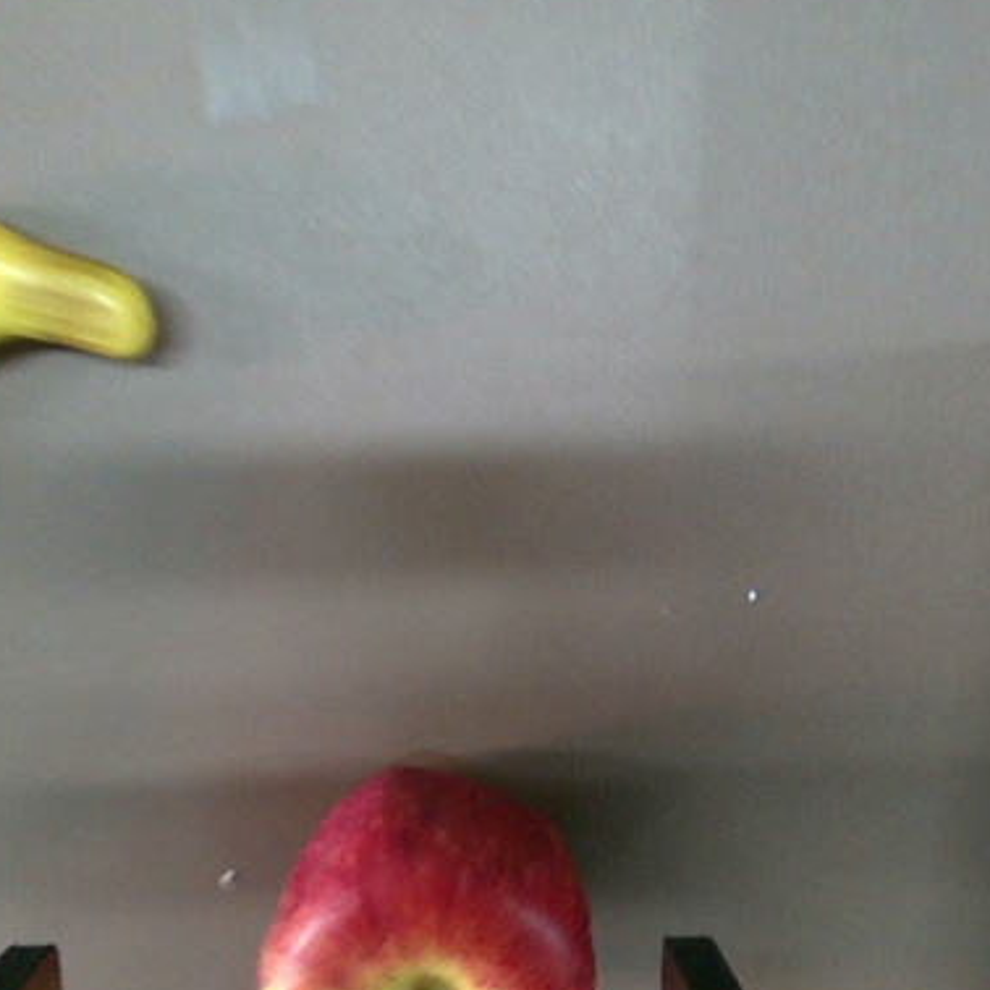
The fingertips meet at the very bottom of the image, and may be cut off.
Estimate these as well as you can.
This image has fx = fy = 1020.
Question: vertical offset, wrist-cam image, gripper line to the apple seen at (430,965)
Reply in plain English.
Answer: According to the wrist camera, the apple seen at (430,965) sits relative to the claw's center line at 12 mm down.

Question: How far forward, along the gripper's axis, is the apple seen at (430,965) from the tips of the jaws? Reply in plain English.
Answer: Moving straight along its axis, the tool tip reaches the level of the apple seen at (430,965) after 25 mm.

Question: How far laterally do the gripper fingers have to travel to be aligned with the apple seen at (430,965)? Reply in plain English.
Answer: To line the gripper up with the apple seen at (430,965), it needs to move 10 mm right.

